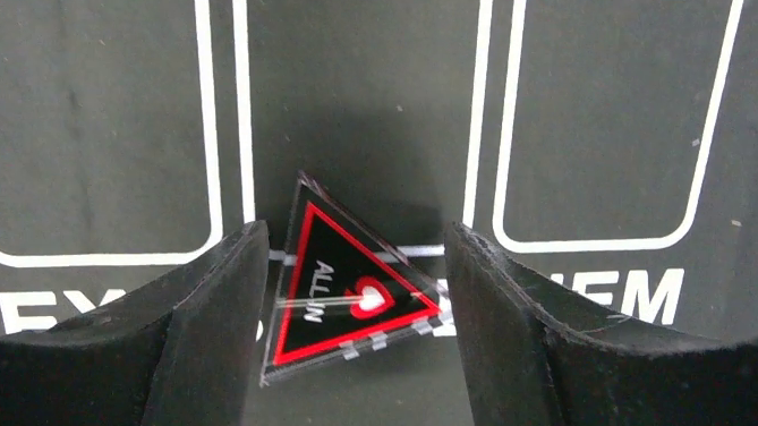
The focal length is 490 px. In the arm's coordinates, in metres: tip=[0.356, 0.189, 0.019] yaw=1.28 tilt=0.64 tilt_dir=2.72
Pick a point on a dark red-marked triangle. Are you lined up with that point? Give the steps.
Dark red-marked triangle: pixel (355, 299)
Spot straight below the gripper: (352, 257)
Gap right in the image ≈ 0.001 m
Gap up in the image ≈ -0.014 m
Image right, in the arm's axes = (cos(yaw), sin(yaw)) = (cos(1.28), sin(1.28)) = (0.287, 0.958)
Image up, in the arm's axes = (-sin(yaw), cos(yaw)) = (-0.958, 0.287)
Move = gap right · image right + gap up · image up = 0.001 · (0.287, 0.958) + (-0.014) · (-0.958, 0.287) = (0.014, -0.003) m
Goal = tip + move = (0.356, 0.189) + (0.014, -0.003) = (0.370, 0.186) m
Distance to move = √(0.014² + (-0.003)²) = 0.014 m
Lined up (within 0.02 m)? 0.014 < 0.02, so yes
